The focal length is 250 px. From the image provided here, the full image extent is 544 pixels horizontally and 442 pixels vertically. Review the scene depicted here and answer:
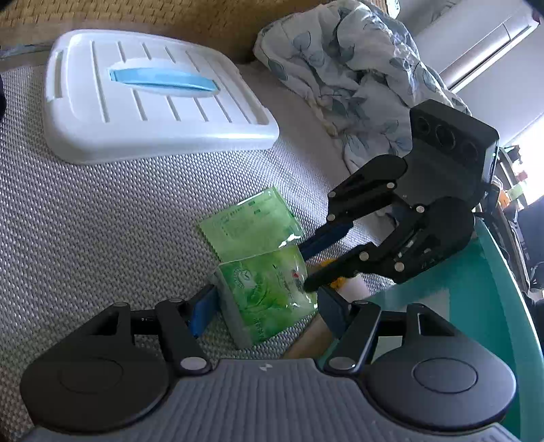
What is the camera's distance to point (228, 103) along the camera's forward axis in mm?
267

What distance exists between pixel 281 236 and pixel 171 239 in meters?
0.102

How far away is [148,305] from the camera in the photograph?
5.19 inches

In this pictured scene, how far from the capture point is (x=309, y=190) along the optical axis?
31.9 centimetres

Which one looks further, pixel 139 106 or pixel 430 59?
pixel 430 59

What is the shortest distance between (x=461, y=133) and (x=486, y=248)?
0.090 meters

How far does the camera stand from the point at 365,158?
404mm

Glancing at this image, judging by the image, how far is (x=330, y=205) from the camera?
22.3 cm

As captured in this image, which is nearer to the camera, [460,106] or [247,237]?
[247,237]

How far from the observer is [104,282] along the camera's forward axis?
0.394 ft

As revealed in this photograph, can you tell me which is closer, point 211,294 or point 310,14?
point 211,294

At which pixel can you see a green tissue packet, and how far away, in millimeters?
(269,292), 159 millimeters

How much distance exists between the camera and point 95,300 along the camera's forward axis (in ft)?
0.368

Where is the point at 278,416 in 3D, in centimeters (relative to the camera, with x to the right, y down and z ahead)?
(0.2, 3.7, 4.0)

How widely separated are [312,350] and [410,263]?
0.104 metres

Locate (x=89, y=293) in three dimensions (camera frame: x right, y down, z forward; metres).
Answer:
(-0.098, 0.036, 0.112)

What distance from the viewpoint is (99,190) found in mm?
141

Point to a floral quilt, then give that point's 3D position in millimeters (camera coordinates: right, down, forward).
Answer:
(357, 68), at (143, -256, 331)

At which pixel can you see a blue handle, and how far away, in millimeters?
(164,79), 216 millimeters

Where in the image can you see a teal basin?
(493, 306)

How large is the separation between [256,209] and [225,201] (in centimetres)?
2.9
